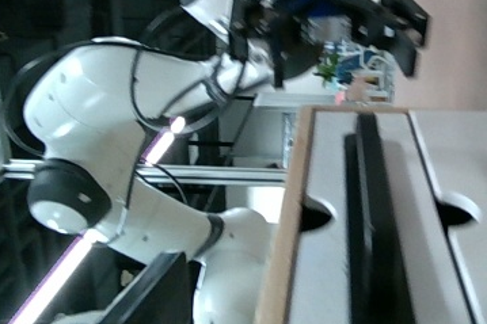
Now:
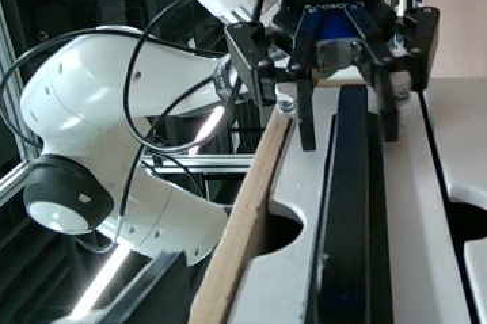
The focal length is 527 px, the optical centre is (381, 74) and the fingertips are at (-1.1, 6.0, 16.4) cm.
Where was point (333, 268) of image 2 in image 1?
[378, 235]
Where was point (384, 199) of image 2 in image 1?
[391, 199]
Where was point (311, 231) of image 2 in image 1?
[342, 218]
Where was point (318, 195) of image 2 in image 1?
[341, 192]
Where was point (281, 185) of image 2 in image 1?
[311, 183]
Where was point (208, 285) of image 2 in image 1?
[274, 255]
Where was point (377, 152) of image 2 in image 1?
[382, 162]
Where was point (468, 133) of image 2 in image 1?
[447, 153]
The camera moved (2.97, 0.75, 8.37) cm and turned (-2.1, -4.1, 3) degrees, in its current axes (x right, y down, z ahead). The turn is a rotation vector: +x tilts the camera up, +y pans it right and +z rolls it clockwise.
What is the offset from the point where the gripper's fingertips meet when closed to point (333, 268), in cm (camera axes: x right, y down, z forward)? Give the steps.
In image 1: (378, 235)
Lens distortion: small
With the camera's turn undone = (378, 235) rotated by (2.1, 4.1, -3) degrees = (423, 213)
Disparity in x = 423 - 333 = 90 px
Pixels from centre = 423 - 381 = 42 px
Depth = (focal length * move right - pixels from centre * move ahead) / disparity = (527 * 2.97 - 42 * 8.37) / 90 = (1565.19 - 351.54) / 90 = 1213.65 / 90 = 13.5 cm
Right of the camera = (x - centre x) * depth / focal length = (333 - 381) * 13.5 / 527 = -1.2 cm
Down from the camera = (y - centre y) * depth / focal length = (268 - 74) * 13.5 / 527 = 5.0 cm
Offset = (right, down, depth) - fingertips = (-1.2, 5.0, 13.5) - (-1.1, 6.0, 16.4) = (-0.1, -1.0, -2.9) cm
If I closed now, would that point be between the fingertips? maybe
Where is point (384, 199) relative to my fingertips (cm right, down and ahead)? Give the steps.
In image 1: (391, 199)
Lens distortion: small
With the camera's turn undone = (391, 199) rotated by (2.1, 4.1, -3) degrees = (435, 178)
Disparity in x = 435 - 384 = 51 px
Pixels from centre = 435 - 381 = 54 px
Depth = (focal length * move right - pixels from centre * move ahead) / disparity = (527 * 2.97 - 54 * 8.37) / 51 = (1565.19 - 451.98) / 51 = 1113.21 / 51 = 21.8 cm
Right of the camera = (x - centre x) * depth / focal length = (384 - 381) * 21.8 / 527 = 0.1 cm
Down from the camera = (y - centre y) * depth / focal length = (199 - 74) * 21.8 / 527 = 5.2 cm
Offset = (right, down, depth) - fingertips = (0.1, 5.2, 21.8) - (-1.1, 6.0, 16.4) = (1.2, -0.8, 5.4) cm
If I closed now, would that point be between the fingertips? no
